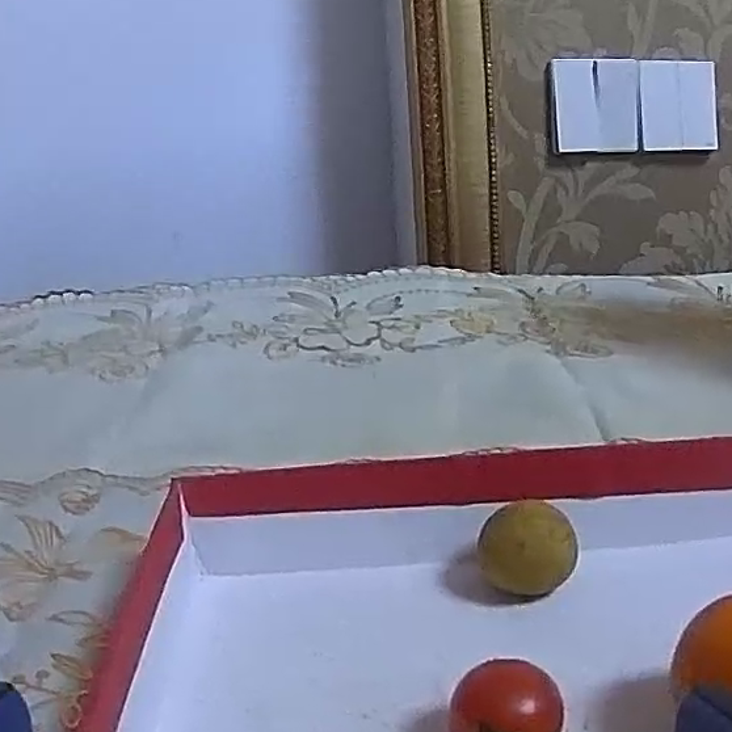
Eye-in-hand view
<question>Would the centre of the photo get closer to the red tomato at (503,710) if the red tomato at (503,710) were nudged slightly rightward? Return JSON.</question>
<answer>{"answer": "no"}</answer>
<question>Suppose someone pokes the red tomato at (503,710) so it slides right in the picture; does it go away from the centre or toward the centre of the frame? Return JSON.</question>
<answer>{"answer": "away from the centre"}</answer>
